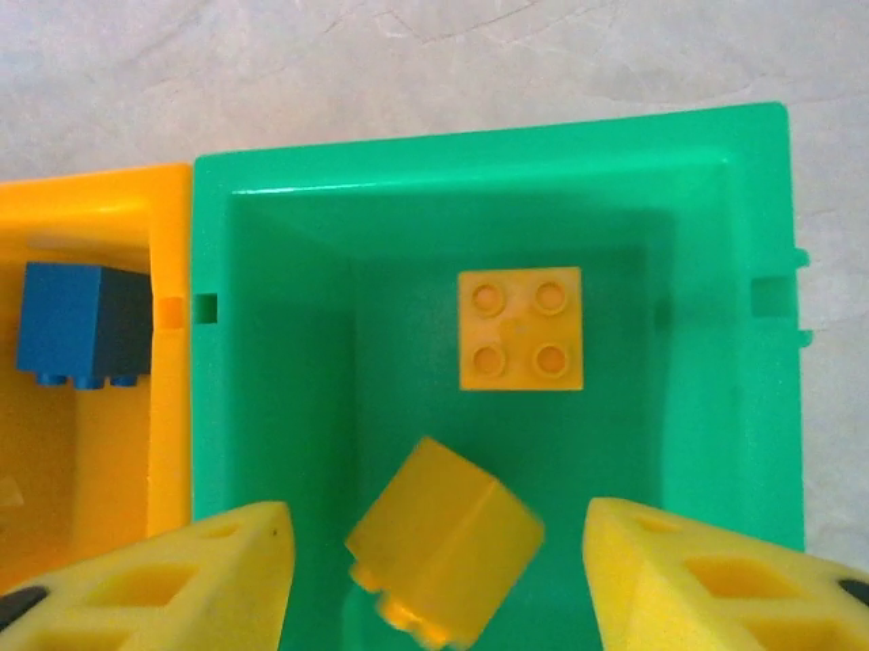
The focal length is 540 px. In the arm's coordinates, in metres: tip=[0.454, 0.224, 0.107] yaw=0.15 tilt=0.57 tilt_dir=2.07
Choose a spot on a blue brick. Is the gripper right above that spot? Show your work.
Blue brick: pixel (86, 331)
Going straight down, the gripper lands at: (473, 477)
Gap right in the picture: about -0.131 m
Gap up in the picture: about 0.042 m
Picture right, in the arm's axes = (cos(yaw), sin(yaw)) = (cos(0.15), sin(0.15)) = (0.989, 0.149)
Picture up, in the arm's axes = (-sin(yaw), cos(yaw)) = (-0.149, 0.989)
Move = gap right * picture right + gap up * picture up = -0.131 * (0.989, 0.149) + 0.042 * (-0.149, 0.989) = (-0.136, 0.022) m
Target = tip + move = (0.454, 0.224) + (-0.136, 0.022) = (0.318, 0.246) m
Length of the move = sqrt((-0.136)^2 + 0.022^2) = 0.138 m
Lined up (within 0.02 m)? 0.138 >= 0.02, so no
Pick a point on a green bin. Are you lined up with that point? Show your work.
Green bin: pixel (333, 250)
Going straight down, the gripper lands at: (473, 477)
Gap right in the picture: about -0.046 m
Gap up in the picture: about 0.066 m
Picture right, in the arm's axes = (cos(yaw), sin(yaw)) = (cos(0.15), sin(0.15)) = (0.989, 0.149)
Picture up, in the arm's axes = (-sin(yaw), cos(yaw)) = (-0.149, 0.989)
Move = gap right * picture right + gap up * picture up = -0.046 * (0.989, 0.149) + 0.066 * (-0.149, 0.989) = (-0.055, 0.058) m
Target = tip + move = (0.454, 0.224) + (-0.055, 0.058) = (0.399, 0.282) m
Length of the move = sqrt((-0.055)^2 + 0.058^2) = 0.080 m
Lined up (within 0.02 m)? 0.080 >= 0.02, so no
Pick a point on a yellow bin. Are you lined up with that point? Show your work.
Yellow bin: pixel (95, 461)
Going straight down, the gripper lands at: (473, 477)
Gap right in the picture: about -0.158 m
Gap up in the picture: about -0.007 m (measured in the arm's xy plane; from this camera angle, the point appears above the landing spot)
Picture right, in the arm's axes = (cos(yaw), sin(yaw)) = (cos(0.15), sin(0.15)) = (0.989, 0.149)
Picture up, in the arm's axes = (-sin(yaw), cos(yaw)) = (-0.149, 0.989)
Move = gap right * picture right + gap up * picture up = -0.158 * (0.989, 0.149) + (-0.007) * (-0.149, 0.989) = (-0.155, -0.030) m
Target = tip + move = (0.454, 0.224) + (-0.155, -0.030) = (0.299, 0.194) m
Length of the move = sqrt((-0.155)^2 + (-0.030)^2) = 0.158 m
Lined up (within 0.02 m)? 0.158 >= 0.02, so no
